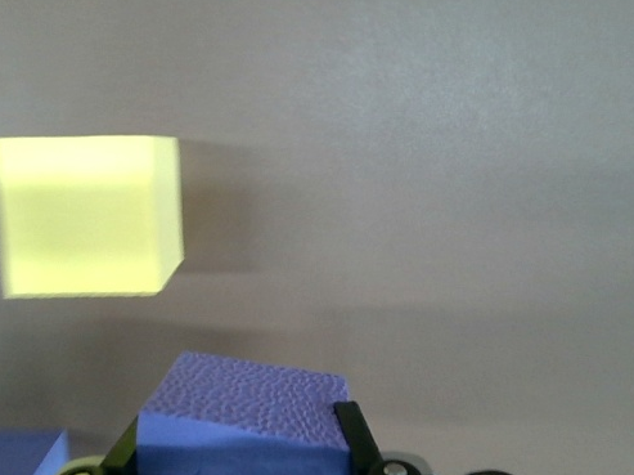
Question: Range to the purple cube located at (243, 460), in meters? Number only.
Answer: 0.125

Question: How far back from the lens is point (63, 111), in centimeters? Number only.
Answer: 23.4

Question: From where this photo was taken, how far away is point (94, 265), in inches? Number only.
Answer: 7.5

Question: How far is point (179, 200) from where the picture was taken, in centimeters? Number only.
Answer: 24.8

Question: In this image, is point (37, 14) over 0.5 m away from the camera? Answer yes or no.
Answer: no

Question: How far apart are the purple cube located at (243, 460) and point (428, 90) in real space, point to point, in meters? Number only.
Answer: 0.197

